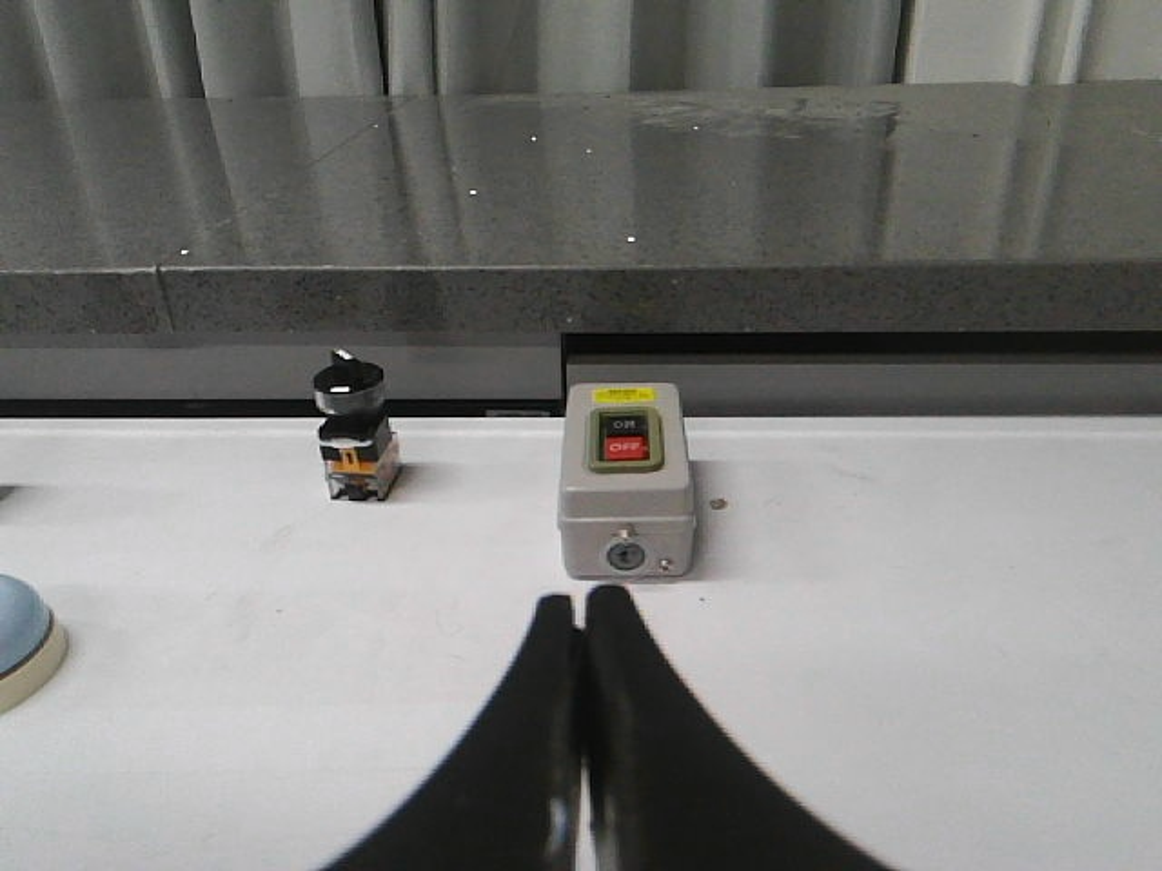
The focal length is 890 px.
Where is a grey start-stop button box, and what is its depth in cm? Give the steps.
Location: (627, 476)
Opposite edges: (560, 481), (694, 481)
Span in the image = 694 - 560 = 134 px
True span: about 5.7 cm
Depth = focal length * true span / span in the image = 890 * 5.7 / 134 = 37.9 cm
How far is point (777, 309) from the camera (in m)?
0.48
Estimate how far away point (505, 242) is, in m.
0.53
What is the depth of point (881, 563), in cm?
40.0
